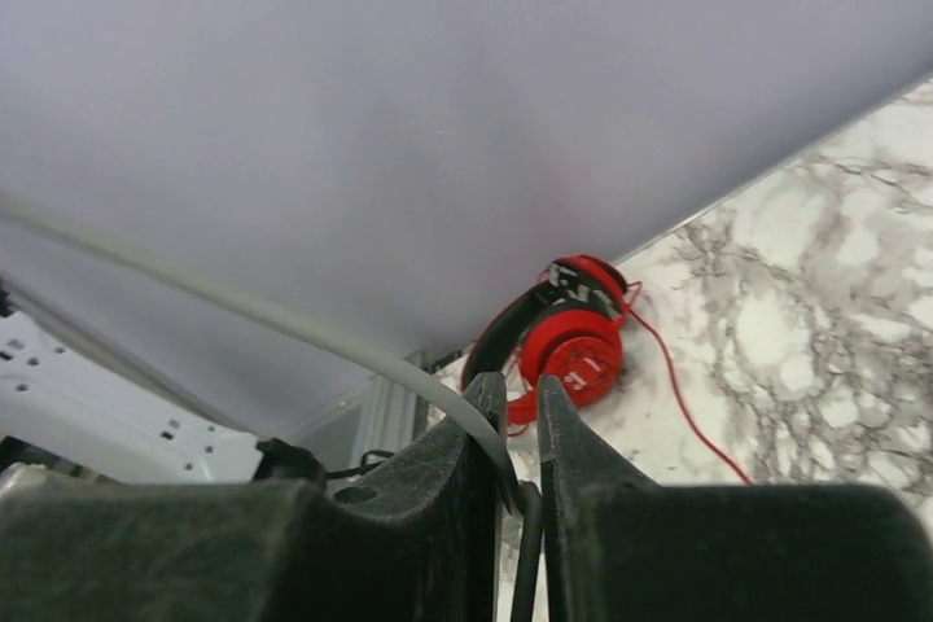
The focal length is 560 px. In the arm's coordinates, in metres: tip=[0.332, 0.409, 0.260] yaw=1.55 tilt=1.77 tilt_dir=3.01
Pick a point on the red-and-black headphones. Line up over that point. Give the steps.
Red-and-black headphones: pixel (564, 320)
Where the gripper would land: below the image
Offset right in the image ≈ -0.070 m
Offset up in the image ≈ 0.257 m
Image right, in the arm's axes = (cos(yaw), sin(yaw)) = (cos(1.55), sin(1.55)) = (0.021, 1.000)
Image up, in the arm's axes = (-sin(yaw), cos(yaw)) = (-1.000, 0.021)
Move = offset right × image right + offset up × image up = -0.070 × (0.021, 1.000) + 0.257 × (-1.000, 0.021) = (-0.258, -0.065) m
Goal = tip + move = (0.332, 0.409) + (-0.258, -0.065) = (0.074, 0.344) m
Length of the move = √((-0.258)² + (-0.065)²) = 0.266 m
Lined up before the move (within 0.02 m)? 0.266 ≥ 0.02, so no
